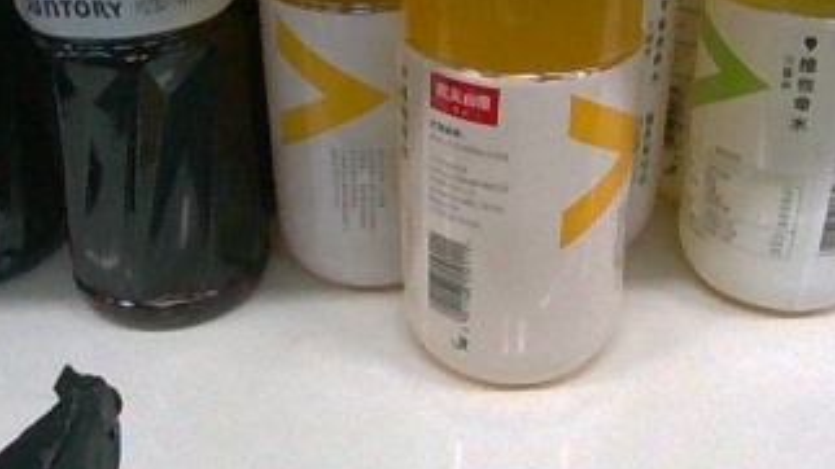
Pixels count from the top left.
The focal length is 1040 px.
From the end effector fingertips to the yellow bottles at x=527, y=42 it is 16 cm.
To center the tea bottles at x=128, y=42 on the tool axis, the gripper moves 10 cm left and 4 cm down.
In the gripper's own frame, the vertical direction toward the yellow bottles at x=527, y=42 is down.
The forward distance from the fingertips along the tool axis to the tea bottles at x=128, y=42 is 18 cm.
